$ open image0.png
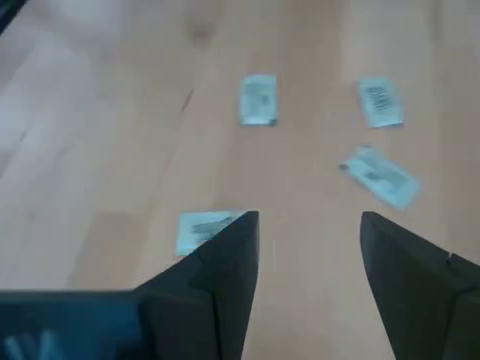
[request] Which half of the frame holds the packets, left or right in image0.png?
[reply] Right
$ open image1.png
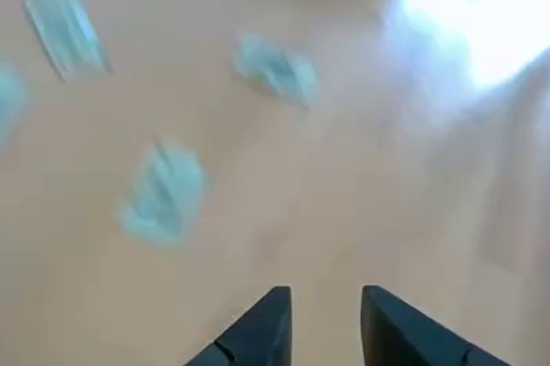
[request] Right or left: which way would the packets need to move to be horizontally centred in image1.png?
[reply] Right
